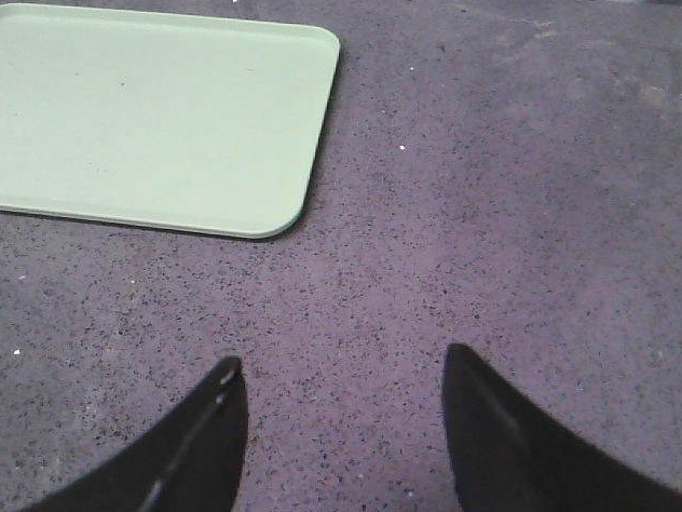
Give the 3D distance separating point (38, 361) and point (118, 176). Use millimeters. 157 millimeters
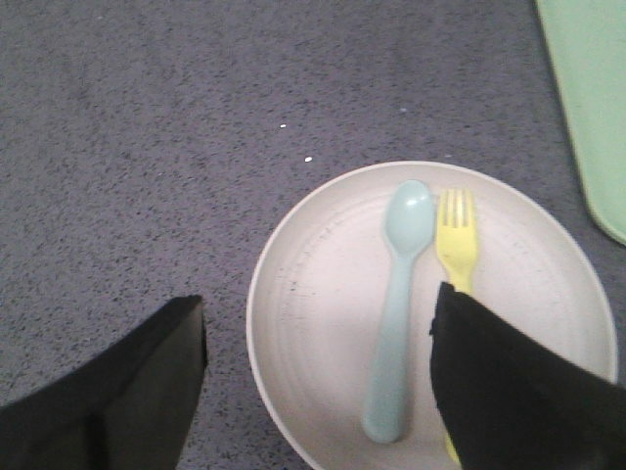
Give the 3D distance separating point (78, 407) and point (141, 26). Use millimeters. 446 millimeters
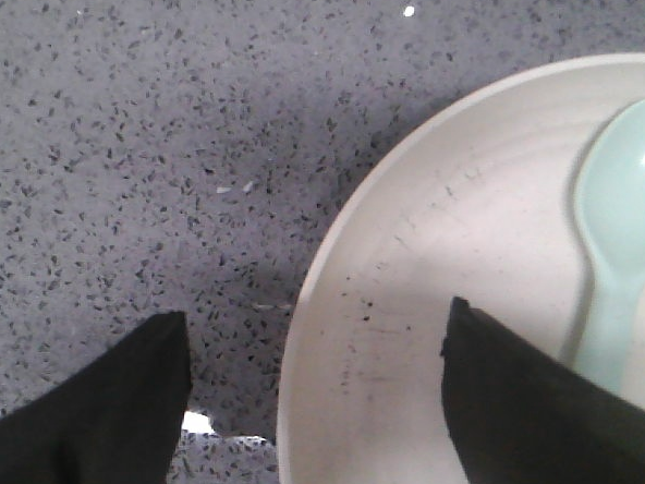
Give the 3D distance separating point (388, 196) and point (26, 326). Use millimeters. 120 millimeters
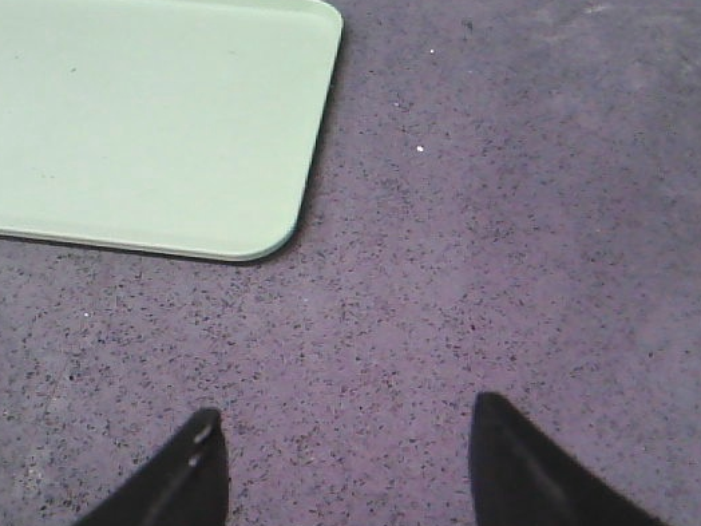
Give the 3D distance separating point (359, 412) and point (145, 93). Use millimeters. 293 millimeters
